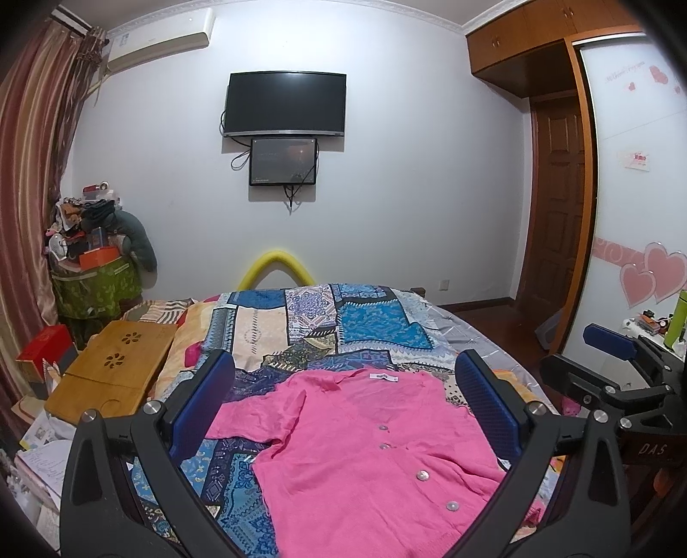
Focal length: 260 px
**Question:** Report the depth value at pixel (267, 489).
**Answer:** 22.7 cm

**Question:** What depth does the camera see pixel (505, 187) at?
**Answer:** 188.9 cm

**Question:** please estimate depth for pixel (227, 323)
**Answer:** 75.0 cm

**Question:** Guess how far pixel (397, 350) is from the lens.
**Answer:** 62.4 cm

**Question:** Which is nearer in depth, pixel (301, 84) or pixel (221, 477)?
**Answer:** pixel (221, 477)

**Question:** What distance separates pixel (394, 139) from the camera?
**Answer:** 156.6 cm

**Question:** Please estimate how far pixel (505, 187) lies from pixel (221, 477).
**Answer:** 250.2 cm

